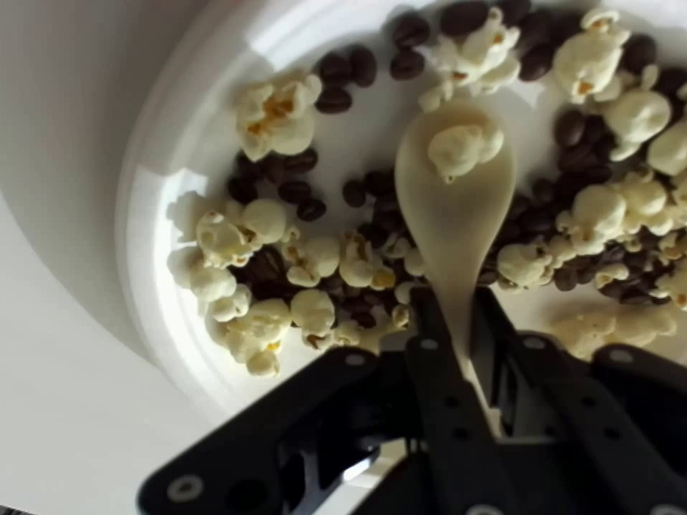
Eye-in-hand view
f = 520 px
(1) Guess how far the spot at column 267, row 471 is from the lens.
Solution: ~8.9cm.
(2) If I'm looking through this camera, how far away is the spot at column 543, row 150?
Solution: ~16.4cm.
(3) What is the depth value of the spot at column 534, row 487?
Solution: ~8.4cm.
(4) Which sits in front relative to the camera, the spot at column 669, row 267 or the spot at column 230, row 124?
Solution: The spot at column 230, row 124.
(5) Find the depth of the spot at column 424, row 307.
Solution: ~15.2cm.
(6) Camera distance of the spot at column 556, row 47?
Solution: ~14.5cm.
